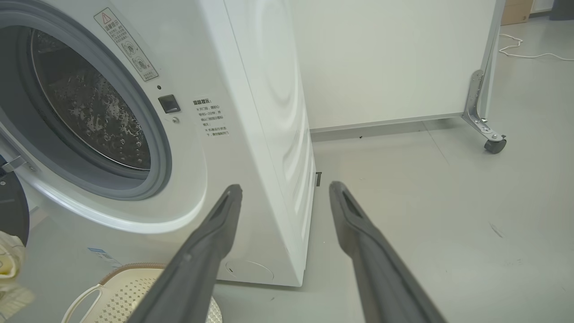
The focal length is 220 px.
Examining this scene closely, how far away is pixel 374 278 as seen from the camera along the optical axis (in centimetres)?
6.7

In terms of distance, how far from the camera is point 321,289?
0.538 m

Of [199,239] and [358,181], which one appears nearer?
[199,239]

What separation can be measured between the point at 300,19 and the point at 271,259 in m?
0.773

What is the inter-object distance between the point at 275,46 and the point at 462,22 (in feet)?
2.355

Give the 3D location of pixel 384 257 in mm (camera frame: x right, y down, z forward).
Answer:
(32, 26, 72)

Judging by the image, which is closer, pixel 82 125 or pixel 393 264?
pixel 393 264

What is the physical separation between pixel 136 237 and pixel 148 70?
1.306 ft

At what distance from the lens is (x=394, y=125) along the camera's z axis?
3.415ft

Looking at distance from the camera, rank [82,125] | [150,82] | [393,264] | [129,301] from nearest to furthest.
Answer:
1. [393,264]
2. [150,82]
3. [82,125]
4. [129,301]

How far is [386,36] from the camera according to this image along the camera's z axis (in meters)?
0.748

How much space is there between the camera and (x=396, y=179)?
0.774 meters

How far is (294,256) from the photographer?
1.546ft

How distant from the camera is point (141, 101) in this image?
0.958 feet

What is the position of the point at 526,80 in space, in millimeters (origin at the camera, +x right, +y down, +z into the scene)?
(1314, -533, 1134)

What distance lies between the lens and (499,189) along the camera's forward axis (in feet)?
2.129

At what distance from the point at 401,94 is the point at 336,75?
26.9 centimetres

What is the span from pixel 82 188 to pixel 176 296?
1.816 feet

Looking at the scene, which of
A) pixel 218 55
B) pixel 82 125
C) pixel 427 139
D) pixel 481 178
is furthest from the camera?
pixel 427 139

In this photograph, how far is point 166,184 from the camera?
0.395 m

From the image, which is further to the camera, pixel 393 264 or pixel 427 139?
pixel 427 139

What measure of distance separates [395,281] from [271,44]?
0.420 metres

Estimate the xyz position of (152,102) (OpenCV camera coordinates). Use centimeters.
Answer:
(-17.8, -10.1, 29.0)
